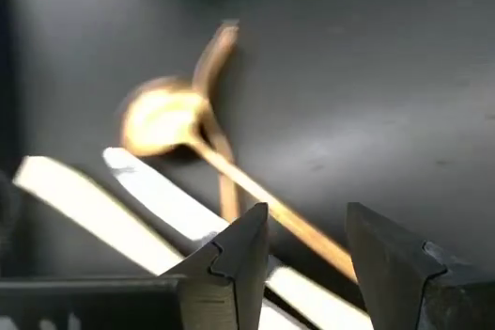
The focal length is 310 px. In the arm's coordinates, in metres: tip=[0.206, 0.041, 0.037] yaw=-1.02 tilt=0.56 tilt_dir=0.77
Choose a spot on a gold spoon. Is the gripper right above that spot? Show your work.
Gold spoon: pixel (167, 109)
Spot straight below the gripper: (312, 218)
Gap right in the picture ≈ -0.067 m
Gap up in the picture ≈ 0.051 m
Picture right, in the arm's axes = (cos(yaw), sin(yaw)) = (cos(-1.02), sin(-1.02)) = (0.523, -0.852)
Picture up, in the arm's axes = (-sin(yaw), cos(yaw)) = (0.852, 0.523)
Move = gap right × picture right + gap up × picture up = -0.067 × (0.523, -0.852) + 0.051 × (0.852, 0.523) = (0.008, 0.084) m
New position = tip + move = (0.206, 0.041) + (0.008, 0.084) = (0.214, 0.125) m
Distance to move = √(0.008² + 0.084²) = 0.084 m
Lined up (within 0.02 m)? 0.084 ≥ 0.02, so no
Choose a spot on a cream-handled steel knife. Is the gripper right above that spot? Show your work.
Cream-handled steel knife: pixel (332, 314)
Spot straight below the gripper: (312, 218)
Gap right in the picture ≈ 0.008 m
Gap up in the picture ≈ -0.040 m
Picture right, in the arm's axes = (cos(yaw), sin(yaw)) = (cos(-1.02), sin(-1.02)) = (0.523, -0.852)
Picture up, in the arm's axes = (-sin(yaw), cos(yaw)) = (0.852, 0.523)
Move = gap right × picture right + gap up × picture up = 0.008 × (0.523, -0.852) + (-0.040) × (0.852, 0.523) = (-0.030, -0.028) m
New position = tip + move = (0.206, 0.041) + (-0.030, -0.028) = (0.176, 0.013) m
Distance to move = √((-0.030)² + (-0.028)²) = 0.041 m
Lined up (within 0.02 m)? 0.041 ≥ 0.02, so no
